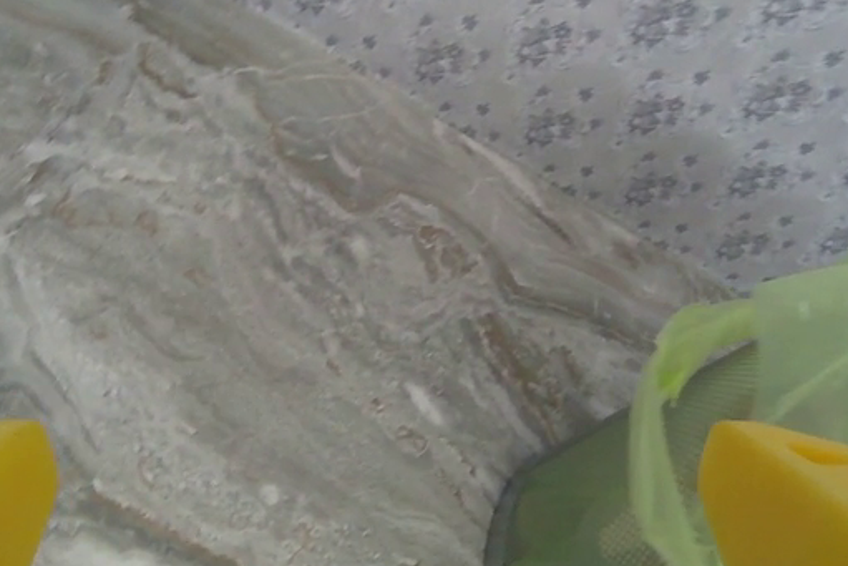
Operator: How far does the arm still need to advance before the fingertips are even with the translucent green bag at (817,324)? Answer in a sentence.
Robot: Along where the gripper points, the separation between its tips and the translucent green bag at (817,324) is 3.0 inches.
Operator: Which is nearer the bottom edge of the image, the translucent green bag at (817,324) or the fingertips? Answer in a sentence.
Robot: The fingertips are nearer the bottom of the image than the translucent green bag at (817,324).
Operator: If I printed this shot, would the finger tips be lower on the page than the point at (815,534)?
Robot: No.
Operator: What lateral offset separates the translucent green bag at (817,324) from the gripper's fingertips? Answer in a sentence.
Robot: Taken left-right from the claw, the translucent green bag at (817,324) is located 4.7 inches to the right.
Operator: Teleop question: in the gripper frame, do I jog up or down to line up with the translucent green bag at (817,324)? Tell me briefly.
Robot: Shift down.
